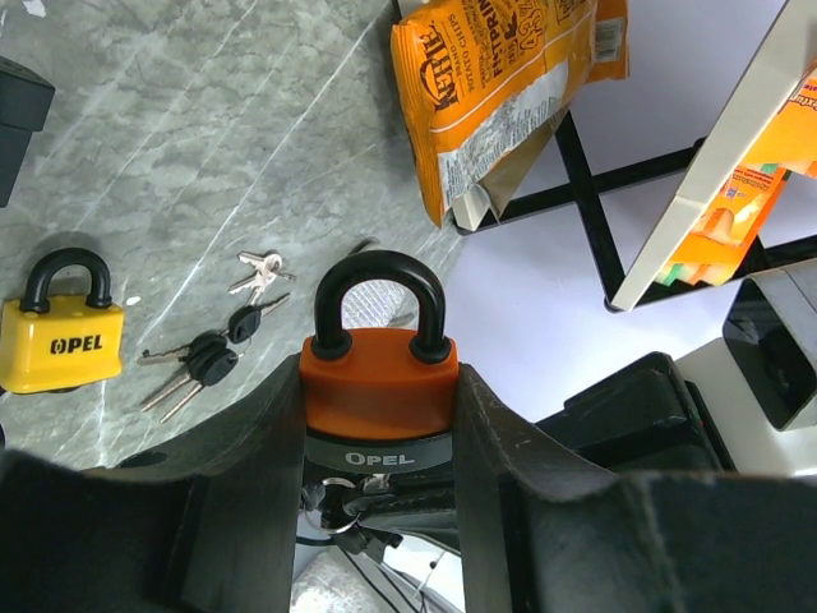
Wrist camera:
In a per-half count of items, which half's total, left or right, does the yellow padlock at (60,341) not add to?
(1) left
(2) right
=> 2
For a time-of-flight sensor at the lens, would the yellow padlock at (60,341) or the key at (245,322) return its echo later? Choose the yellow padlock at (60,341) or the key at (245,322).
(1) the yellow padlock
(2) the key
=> 2
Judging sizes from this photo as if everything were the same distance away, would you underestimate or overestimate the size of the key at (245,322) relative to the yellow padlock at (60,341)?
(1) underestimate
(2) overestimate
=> 1
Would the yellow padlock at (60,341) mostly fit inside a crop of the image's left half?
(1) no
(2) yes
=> 2
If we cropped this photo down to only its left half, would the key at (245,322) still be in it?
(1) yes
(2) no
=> 1
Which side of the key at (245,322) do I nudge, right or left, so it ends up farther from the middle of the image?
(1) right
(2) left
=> 1
